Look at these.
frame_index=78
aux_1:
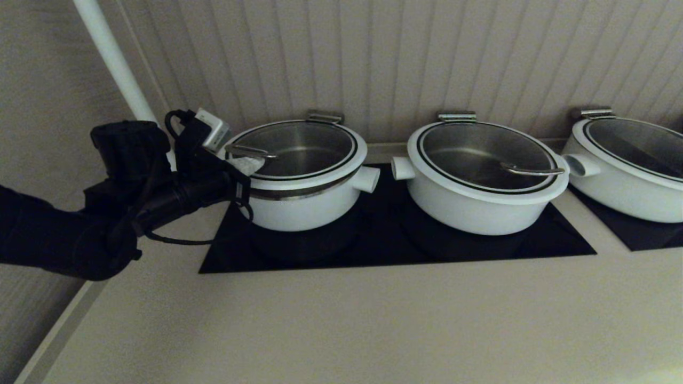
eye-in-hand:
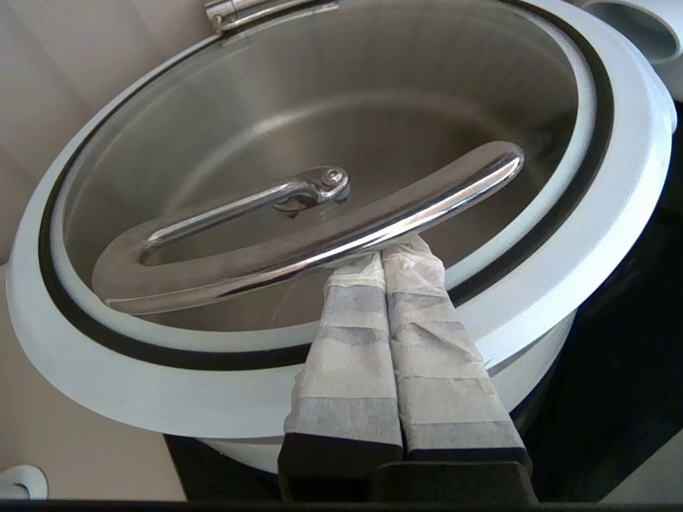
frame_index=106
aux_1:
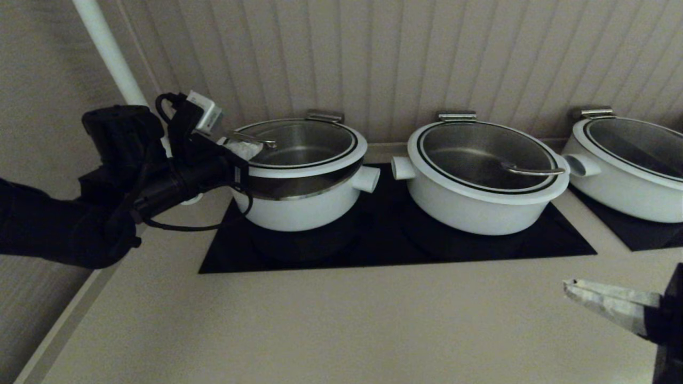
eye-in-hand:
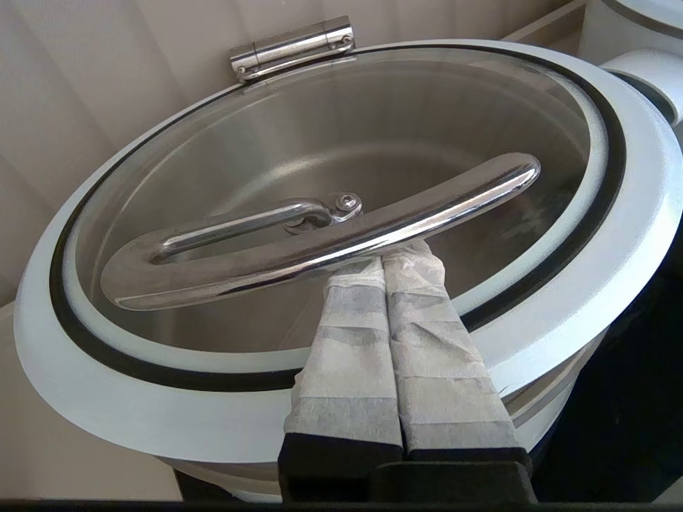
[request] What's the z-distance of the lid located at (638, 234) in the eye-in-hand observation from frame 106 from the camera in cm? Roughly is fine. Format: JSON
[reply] {"value_cm": 16}
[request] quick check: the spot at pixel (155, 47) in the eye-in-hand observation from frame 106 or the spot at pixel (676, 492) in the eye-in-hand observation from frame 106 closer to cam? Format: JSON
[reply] {"value": "spot at pixel (676, 492) in the eye-in-hand observation from frame 106"}
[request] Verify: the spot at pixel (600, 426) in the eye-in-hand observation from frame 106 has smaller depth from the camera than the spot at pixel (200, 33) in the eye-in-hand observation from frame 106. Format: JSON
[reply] {"value": true}
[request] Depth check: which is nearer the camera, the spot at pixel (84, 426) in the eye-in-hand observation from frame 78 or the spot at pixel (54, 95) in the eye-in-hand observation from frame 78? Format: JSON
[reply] {"value": "spot at pixel (84, 426) in the eye-in-hand observation from frame 78"}
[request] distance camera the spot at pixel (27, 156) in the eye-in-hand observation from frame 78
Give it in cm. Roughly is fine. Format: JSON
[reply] {"value_cm": 40}
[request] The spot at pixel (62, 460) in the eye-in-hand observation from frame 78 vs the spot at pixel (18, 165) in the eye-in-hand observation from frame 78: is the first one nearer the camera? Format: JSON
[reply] {"value": true}
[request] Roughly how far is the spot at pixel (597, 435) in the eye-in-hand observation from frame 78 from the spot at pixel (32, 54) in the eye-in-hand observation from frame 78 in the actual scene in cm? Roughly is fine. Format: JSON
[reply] {"value_cm": 49}
